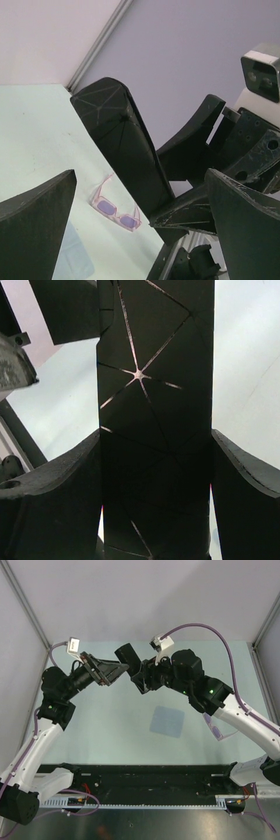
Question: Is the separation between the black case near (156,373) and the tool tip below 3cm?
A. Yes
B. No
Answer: B. No

